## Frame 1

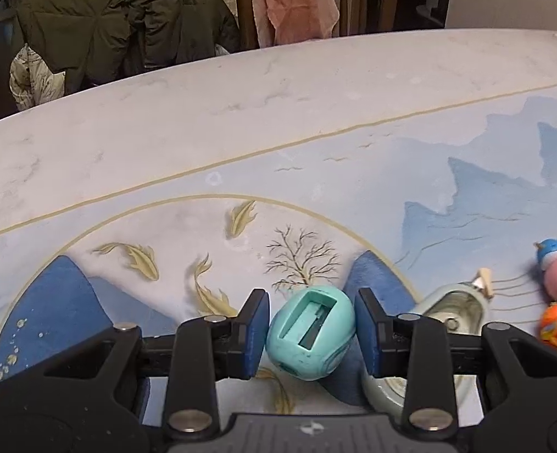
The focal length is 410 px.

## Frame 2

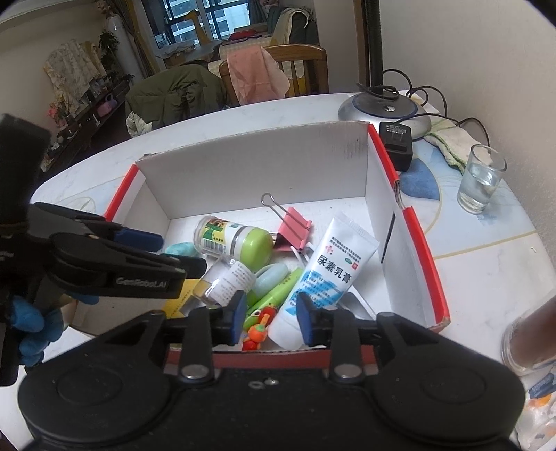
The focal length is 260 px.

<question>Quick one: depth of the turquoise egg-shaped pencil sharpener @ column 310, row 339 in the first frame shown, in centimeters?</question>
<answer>14.0</answer>
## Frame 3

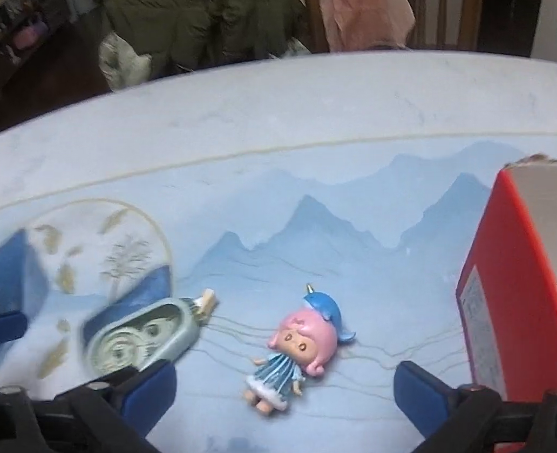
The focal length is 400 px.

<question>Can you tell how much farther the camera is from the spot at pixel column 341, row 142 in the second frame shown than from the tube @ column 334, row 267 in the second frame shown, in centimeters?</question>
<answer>4.8</answer>
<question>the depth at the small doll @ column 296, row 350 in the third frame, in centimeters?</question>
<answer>20.7</answer>
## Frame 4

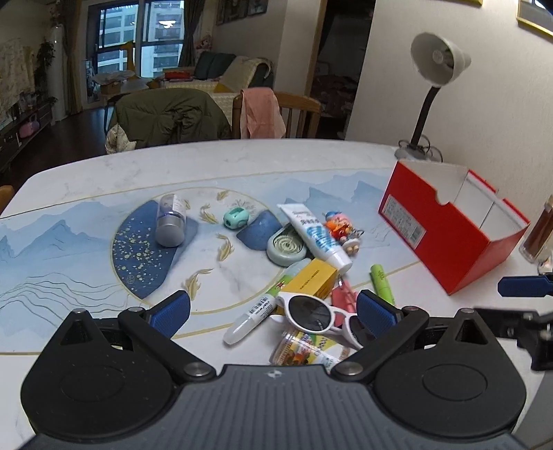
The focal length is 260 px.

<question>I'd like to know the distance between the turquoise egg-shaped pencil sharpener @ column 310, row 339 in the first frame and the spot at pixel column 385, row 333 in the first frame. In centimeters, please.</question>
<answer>3.9</answer>
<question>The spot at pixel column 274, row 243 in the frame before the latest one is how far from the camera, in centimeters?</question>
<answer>29.0</answer>
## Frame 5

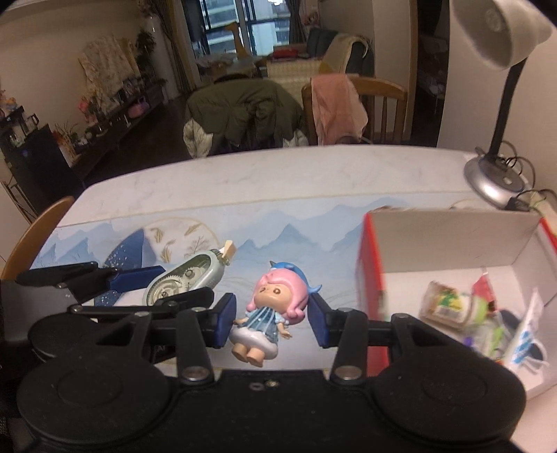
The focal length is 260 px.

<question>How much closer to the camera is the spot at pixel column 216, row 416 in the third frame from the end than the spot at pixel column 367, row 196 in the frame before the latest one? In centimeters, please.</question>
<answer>27.8</answer>
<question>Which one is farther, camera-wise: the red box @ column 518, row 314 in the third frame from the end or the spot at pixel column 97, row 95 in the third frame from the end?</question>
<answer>spot at pixel column 97, row 95 in the third frame from the end</answer>
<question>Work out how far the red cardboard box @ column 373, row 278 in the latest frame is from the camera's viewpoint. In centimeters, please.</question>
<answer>22.1</answer>
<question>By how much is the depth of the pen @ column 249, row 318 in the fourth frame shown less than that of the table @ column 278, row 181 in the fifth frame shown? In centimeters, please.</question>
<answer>25.1</answer>
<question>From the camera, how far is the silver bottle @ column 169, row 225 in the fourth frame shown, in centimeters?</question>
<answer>29.5</answer>
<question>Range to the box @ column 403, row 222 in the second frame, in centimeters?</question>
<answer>17.1</answer>
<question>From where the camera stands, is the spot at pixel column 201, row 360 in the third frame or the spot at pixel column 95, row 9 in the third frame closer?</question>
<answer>spot at pixel column 201, row 360 in the third frame</answer>
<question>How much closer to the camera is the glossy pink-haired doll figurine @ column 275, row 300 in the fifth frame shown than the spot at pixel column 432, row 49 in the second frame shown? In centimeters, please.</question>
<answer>29.2</answer>
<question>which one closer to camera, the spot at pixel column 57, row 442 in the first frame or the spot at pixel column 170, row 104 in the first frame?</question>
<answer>spot at pixel column 57, row 442 in the first frame</answer>
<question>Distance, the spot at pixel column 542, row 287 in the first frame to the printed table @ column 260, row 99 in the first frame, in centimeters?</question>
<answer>27.4</answer>
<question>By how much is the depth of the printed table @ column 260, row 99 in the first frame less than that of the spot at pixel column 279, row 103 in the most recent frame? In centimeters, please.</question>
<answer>67.4</answer>
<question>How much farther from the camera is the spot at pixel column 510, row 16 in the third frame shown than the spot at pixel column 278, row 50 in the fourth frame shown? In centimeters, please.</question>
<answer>63.5</answer>
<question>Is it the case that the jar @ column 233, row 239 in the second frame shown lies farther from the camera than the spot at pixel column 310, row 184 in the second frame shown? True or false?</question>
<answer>False.</answer>
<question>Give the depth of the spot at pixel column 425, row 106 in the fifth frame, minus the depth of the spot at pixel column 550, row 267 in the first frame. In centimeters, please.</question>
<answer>232.4</answer>
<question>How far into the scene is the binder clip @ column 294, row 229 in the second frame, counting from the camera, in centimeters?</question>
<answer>27.4</answer>
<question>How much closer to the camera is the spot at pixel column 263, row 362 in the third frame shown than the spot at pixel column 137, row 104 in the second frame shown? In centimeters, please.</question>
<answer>82.9</answer>
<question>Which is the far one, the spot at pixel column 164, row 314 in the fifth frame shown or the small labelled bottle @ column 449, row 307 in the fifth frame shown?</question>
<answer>small labelled bottle @ column 449, row 307 in the fifth frame shown</answer>
